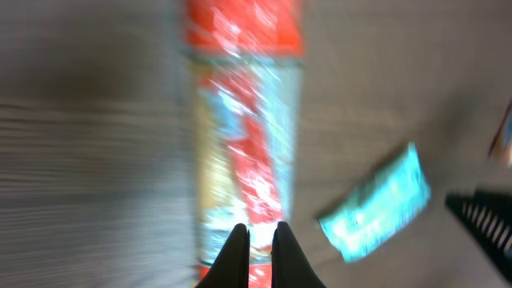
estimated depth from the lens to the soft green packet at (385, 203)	29.1 cm
